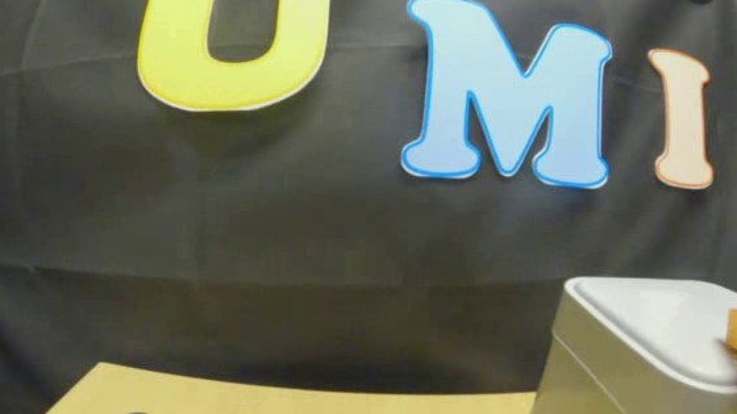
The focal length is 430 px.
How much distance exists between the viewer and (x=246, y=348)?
60.1 centimetres

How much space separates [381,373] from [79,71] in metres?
0.762

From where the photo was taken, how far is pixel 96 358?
573 millimetres

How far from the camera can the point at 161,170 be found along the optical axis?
0.579 m

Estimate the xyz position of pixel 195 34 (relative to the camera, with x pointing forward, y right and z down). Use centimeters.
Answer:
(57.3, -25.9, -31.6)

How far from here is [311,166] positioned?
60.5 cm

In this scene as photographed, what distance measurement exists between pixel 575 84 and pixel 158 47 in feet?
2.218

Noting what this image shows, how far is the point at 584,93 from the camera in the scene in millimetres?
634

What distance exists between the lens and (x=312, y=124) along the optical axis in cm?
60.5

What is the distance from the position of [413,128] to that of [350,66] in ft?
0.470

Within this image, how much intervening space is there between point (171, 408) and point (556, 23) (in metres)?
0.934

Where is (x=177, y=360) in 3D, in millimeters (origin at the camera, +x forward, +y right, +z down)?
(590, -309, 280)

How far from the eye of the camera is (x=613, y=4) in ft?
2.157

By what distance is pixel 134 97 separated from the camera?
1.870 ft

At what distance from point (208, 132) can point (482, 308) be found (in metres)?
0.520

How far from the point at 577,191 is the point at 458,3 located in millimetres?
398

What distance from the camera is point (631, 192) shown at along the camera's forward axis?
646 mm

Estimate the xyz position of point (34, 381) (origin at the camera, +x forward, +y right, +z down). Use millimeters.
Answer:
(553, -638, 363)
